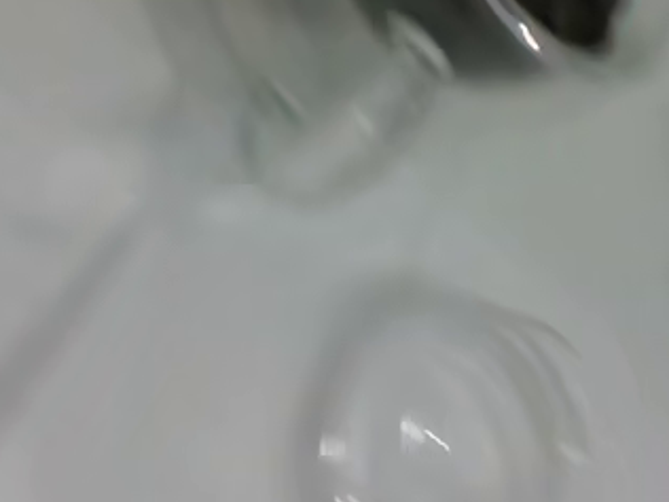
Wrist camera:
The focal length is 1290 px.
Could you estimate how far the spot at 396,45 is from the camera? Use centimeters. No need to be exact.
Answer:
26 centimeters.
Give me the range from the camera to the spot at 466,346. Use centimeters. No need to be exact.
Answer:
33 centimeters.
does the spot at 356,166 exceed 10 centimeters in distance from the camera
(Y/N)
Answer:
Y.
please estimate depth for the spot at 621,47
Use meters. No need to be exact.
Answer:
0.28 meters.
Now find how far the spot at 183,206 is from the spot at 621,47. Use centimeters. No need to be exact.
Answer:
10 centimeters.
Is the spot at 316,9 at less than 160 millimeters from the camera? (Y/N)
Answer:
N.
